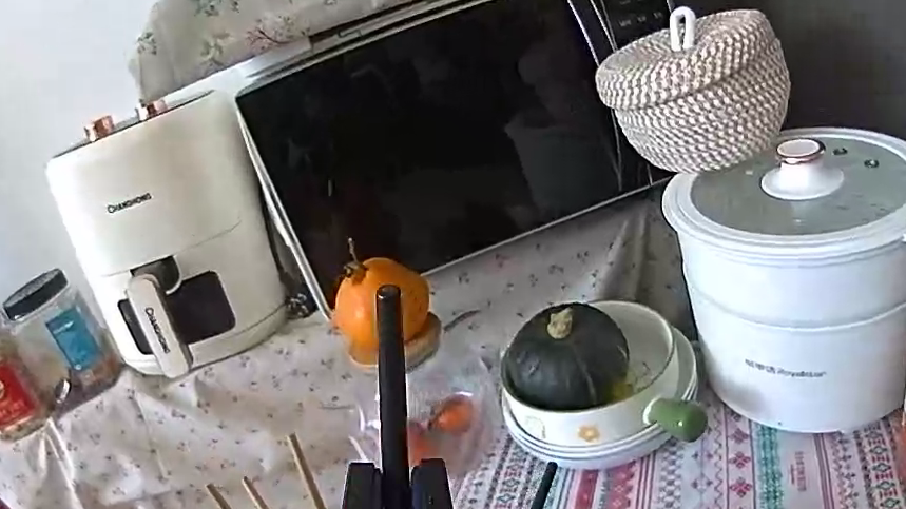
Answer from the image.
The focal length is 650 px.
Of the two objects, the green pumpkin and the white cooker, the one that is longer in reality is the white cooker.
Along the image's vertical axis, the green pumpkin is displaced from the white cooker in this direction: down.
direction to move the green pumpkin to reach the white cooker, left or right: right
